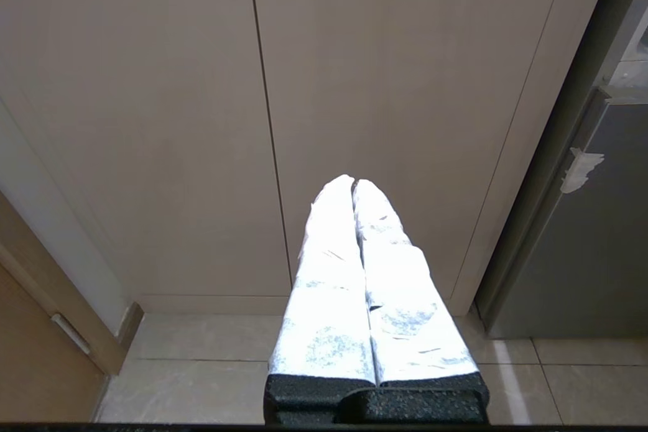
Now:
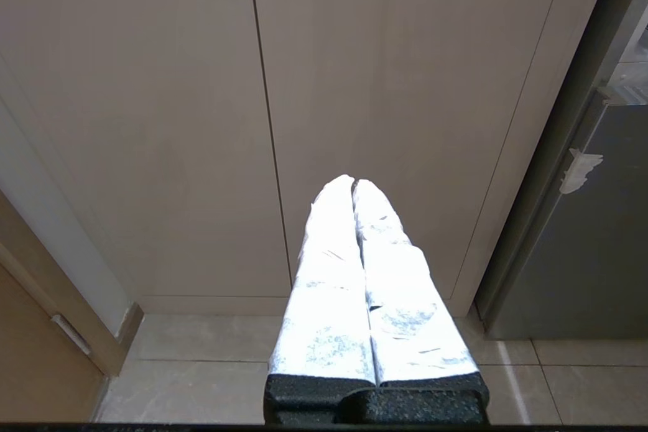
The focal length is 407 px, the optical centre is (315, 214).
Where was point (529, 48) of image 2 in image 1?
[530, 47]
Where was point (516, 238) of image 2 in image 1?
[517, 238]
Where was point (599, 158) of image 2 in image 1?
[600, 157]
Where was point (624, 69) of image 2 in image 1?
[625, 68]
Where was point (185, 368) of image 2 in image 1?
[185, 368]
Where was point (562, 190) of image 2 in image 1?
[563, 189]
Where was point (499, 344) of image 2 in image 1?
[499, 343]
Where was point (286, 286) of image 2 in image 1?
[286, 286]
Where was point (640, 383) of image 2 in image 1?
[640, 382]
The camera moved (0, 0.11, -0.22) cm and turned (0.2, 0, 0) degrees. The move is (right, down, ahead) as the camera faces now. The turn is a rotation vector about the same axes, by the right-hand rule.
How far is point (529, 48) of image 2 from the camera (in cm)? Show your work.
Match in image 1: (530, 47)
Lens distortion: small
Without the rotation = (530, 47) rotated by (-0.2, 0, 0) degrees = (530, 49)
Shift in x = 530 - 529 = 1 px, too small to triangulate
Estimated depth ~ 66.5 cm
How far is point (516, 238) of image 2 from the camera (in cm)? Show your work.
Match in image 1: (517, 238)
Lens distortion: small
Without the rotation = (517, 238) rotated by (-0.2, 0, 0) degrees = (517, 239)
Shift in x = 517 - 516 = 1 px, too small to triangulate
Estimated depth ~ 92.0 cm
